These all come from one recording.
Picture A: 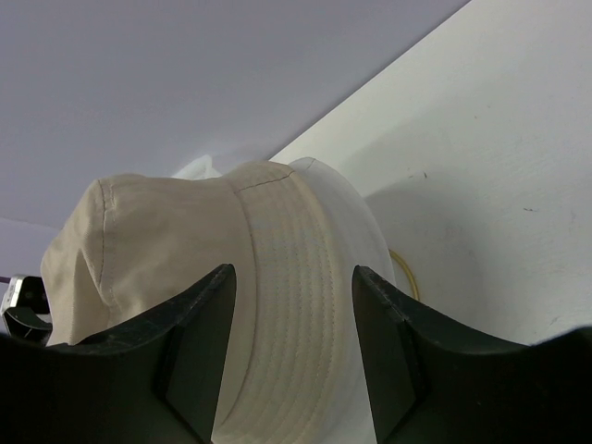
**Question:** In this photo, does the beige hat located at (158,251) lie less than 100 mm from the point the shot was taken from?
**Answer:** no

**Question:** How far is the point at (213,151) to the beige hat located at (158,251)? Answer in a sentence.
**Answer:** distance from the point at (213,151) to the beige hat located at (158,251) is roughly 460 mm

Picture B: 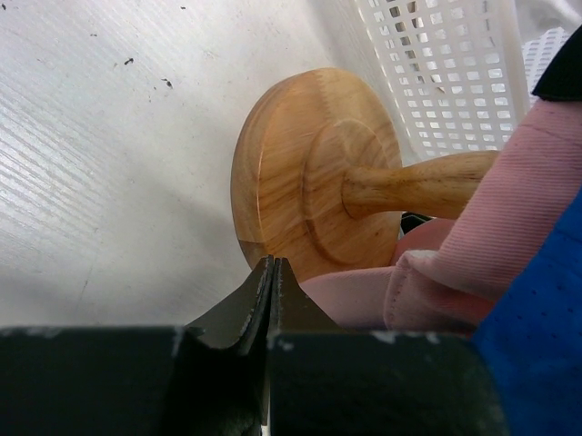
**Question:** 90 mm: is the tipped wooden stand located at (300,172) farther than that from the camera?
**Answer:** yes

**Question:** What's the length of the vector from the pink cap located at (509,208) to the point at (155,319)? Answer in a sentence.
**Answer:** The vector from the pink cap located at (509,208) to the point at (155,319) has a length of 146 mm.

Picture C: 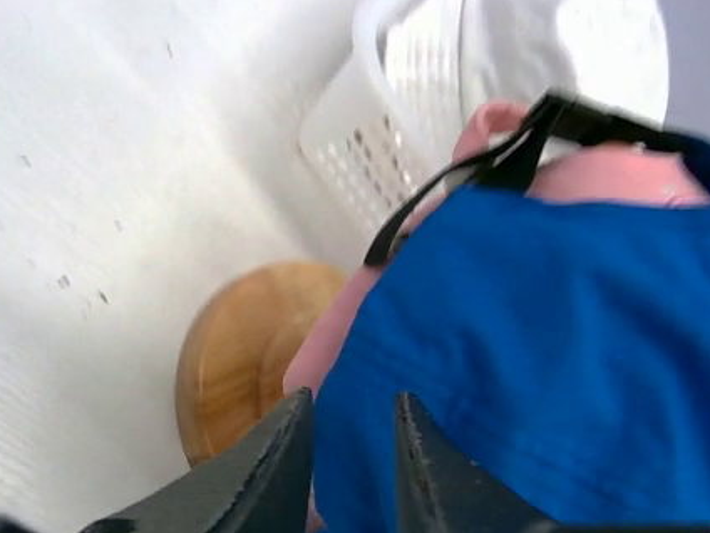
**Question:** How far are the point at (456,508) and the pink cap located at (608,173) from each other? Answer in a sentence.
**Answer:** The point at (456,508) and the pink cap located at (608,173) sit about 149 mm from each other.

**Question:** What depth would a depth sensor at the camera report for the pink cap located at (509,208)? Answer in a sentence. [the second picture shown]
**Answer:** The camera is separated from the pink cap located at (509,208) by 81 mm.

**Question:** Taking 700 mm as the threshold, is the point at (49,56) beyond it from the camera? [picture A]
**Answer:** no

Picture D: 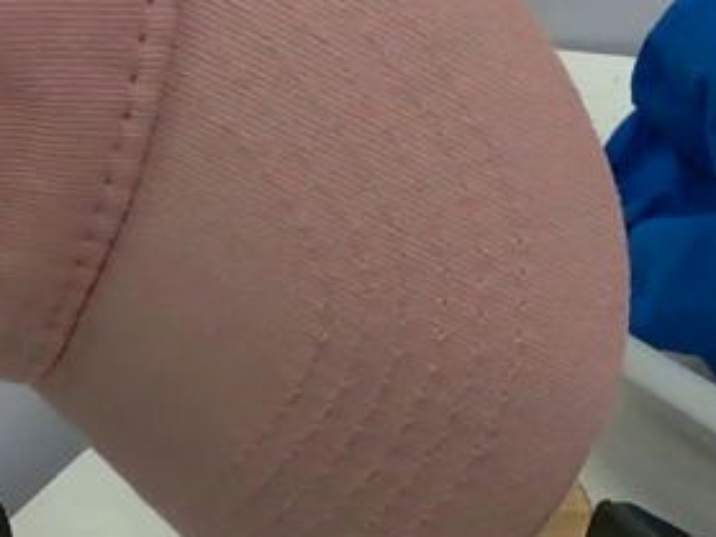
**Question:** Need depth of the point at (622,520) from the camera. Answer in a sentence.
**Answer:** The point at (622,520) has a depth from the camera of 130 mm.

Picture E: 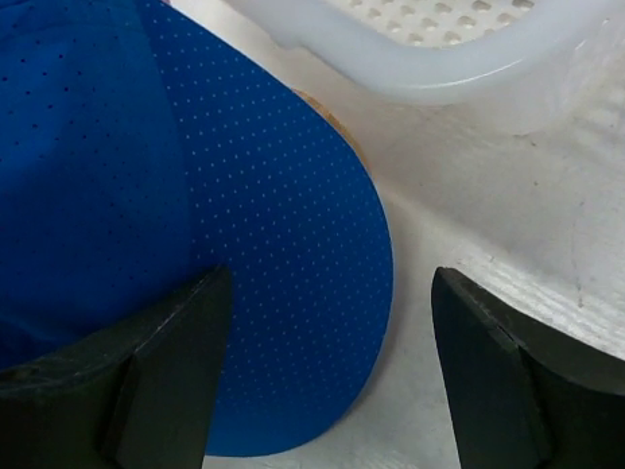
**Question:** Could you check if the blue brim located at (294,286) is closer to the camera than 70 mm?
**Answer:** no

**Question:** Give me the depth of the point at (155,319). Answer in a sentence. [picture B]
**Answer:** Measured from the camera, the point at (155,319) is 162 mm away.

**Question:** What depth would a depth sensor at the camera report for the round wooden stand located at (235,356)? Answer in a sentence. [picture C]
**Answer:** The round wooden stand located at (235,356) lies at roughly 317 mm from the camera.

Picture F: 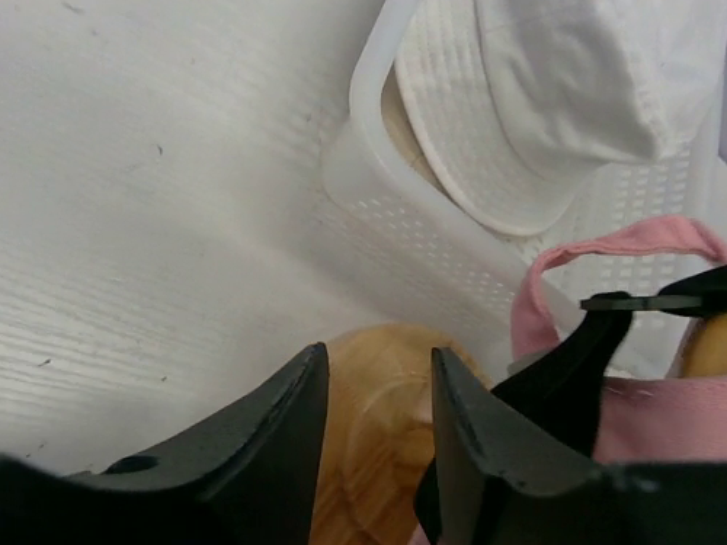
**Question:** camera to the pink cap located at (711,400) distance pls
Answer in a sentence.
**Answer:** The pink cap located at (711,400) has a depth from the camera of 129 mm.

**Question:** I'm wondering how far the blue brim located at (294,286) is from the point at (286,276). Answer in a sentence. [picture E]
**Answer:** Measured point to point, the point at (286,276) and the blue brim located at (294,286) are 5 mm apart.

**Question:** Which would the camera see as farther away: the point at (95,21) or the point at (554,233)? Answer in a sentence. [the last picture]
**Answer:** Between the point at (95,21) and the point at (554,233), the object deeper in the scene is the point at (554,233).

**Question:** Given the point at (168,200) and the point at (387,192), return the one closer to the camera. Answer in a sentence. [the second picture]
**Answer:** Measured from the camera, the closer of the point at (168,200) and the point at (387,192) is the point at (168,200).

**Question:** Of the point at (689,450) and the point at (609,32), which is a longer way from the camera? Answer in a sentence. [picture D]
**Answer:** Ranking the point at (689,450) and the point at (609,32) by depth, the farther comes out as the point at (609,32).

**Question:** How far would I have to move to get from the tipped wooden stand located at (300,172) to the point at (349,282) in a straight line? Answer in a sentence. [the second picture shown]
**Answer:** A string stretched from the tipped wooden stand located at (300,172) to the point at (349,282) would measure 72 mm.

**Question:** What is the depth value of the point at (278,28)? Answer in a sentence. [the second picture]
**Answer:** Seen from the camera, the point at (278,28) lies at a depth of 207 mm.

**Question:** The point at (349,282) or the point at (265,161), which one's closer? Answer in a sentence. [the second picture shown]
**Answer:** Comparing how far the point at (265,161) and the point at (349,282) are from the camera, the nearer is the point at (349,282).

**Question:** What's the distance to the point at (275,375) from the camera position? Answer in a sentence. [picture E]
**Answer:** The picture puts the point at (275,375) at a depth of 174 mm.

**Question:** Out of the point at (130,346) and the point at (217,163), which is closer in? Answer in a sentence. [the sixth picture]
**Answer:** Comparing the point at (130,346) with the point at (217,163), the nearer to the camera is the point at (130,346).

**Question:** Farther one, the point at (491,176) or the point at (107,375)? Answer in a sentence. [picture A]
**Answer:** Of the pair the point at (491,176) and the point at (107,375), the one farther out is the point at (491,176).

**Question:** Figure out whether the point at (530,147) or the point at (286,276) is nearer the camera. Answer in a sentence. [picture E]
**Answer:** The point at (286,276) and the point at (530,147) differ in depth, and the closer of them is the point at (286,276).

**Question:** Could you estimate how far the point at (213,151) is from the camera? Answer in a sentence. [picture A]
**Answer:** Measured from the camera, the point at (213,151) is 631 mm away.

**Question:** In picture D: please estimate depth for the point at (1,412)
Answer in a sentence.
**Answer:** The distance from the camera to the point at (1,412) is 695 mm.

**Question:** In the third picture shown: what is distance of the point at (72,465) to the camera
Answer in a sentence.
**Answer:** From where the picture was taken, the point at (72,465) is about 273 mm away.

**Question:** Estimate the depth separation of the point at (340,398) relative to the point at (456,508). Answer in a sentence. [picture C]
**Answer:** The depth offset of the point at (340,398) relative to the point at (456,508) is 104 mm.

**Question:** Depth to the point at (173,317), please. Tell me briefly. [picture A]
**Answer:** The point at (173,317) is at a depth of 89 mm.

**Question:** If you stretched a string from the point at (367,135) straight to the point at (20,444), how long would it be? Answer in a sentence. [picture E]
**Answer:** A straight line from the point at (367,135) to the point at (20,444) would be 207 mm long.

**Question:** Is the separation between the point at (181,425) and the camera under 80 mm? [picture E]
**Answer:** no

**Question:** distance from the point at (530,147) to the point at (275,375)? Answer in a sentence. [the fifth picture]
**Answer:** The point at (530,147) and the point at (275,375) sit about 129 mm from each other.

